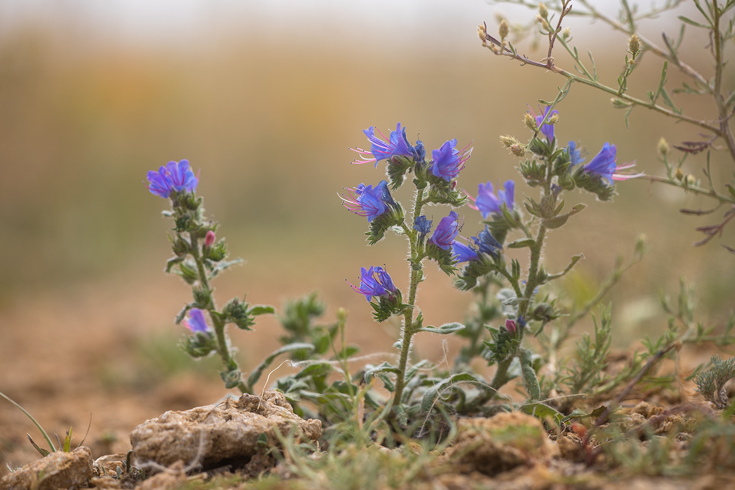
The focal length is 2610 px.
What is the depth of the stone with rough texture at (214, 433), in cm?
124.6
